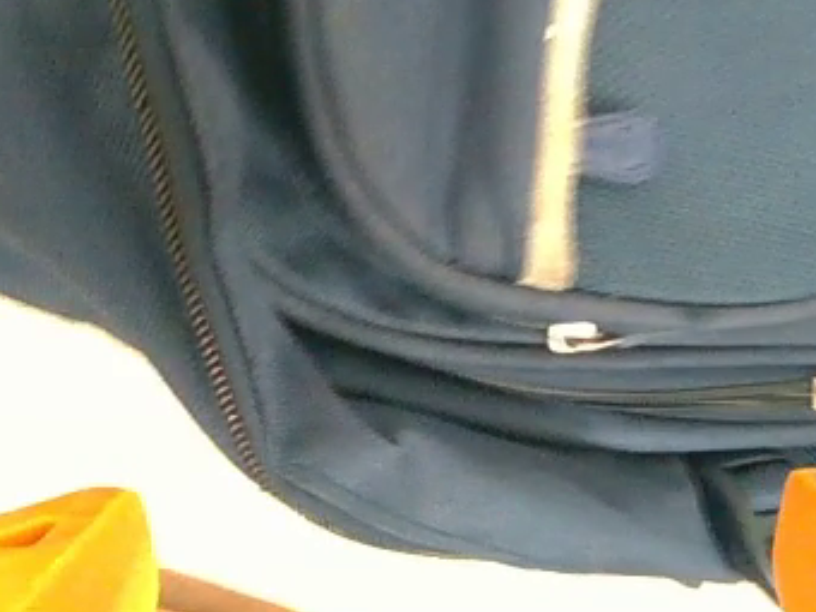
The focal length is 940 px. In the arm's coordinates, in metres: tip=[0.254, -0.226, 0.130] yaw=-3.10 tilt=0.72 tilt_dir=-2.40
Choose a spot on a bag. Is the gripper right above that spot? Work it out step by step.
Bag: pixel (606, 70)
Going straight down, the gripper lands at: (263, 409)
Error right in the image ≈ 0.068 m
Error up in the image ≈ 0.053 m
Image right, in the arm's axes = (cos(yaw), sin(yaw)) = (cos(-3.10), sin(-3.10)) = (-0.999, -0.042)
Image up, in the arm's axes = (-sin(yaw), cos(yaw)) = (0.042, -0.999)
Move = error right × image right + error up × image up = 0.068 × (-0.999, -0.042) + 0.053 × (0.042, -0.999) = (-0.066, -0.056) m
Goal = tip + move = (0.254, -0.226) + (-0.066, -0.056) = (0.188, -0.282) m
Length of the move = √((-0.066)² + (-0.056)²) = 0.087 m
Lined up (within 0.02 m)? 0.087 ≥ 0.02, so no
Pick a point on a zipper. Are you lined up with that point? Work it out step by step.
Zipper: pixel (550, 250)
Going straight down, the gripper lands at: (263, 409)
Error right in the image ≈ 0.056 m
Error up in the image ≈ 0.021 m
Image right, in the arm's axes = (cos(yaw), sin(yaw)) = (cos(-3.10), sin(-3.10)) = (-0.999, -0.042)
Image up, in the arm's axes = (-sin(yaw), cos(yaw)) = (0.042, -0.999)
Move = error right × image right + error up × image up = 0.056 × (-0.999, -0.042) + 0.021 × (0.042, -0.999) = (-0.055, -0.023) m
Goal = tip + move = (0.254, -0.226) + (-0.055, -0.023) = (0.199, -0.249) m
Length of the move = √((-0.055)² + (-0.023)²) = 0.060 m
Lined up (within 0.02 m)? 0.060 ≥ 0.02, so no
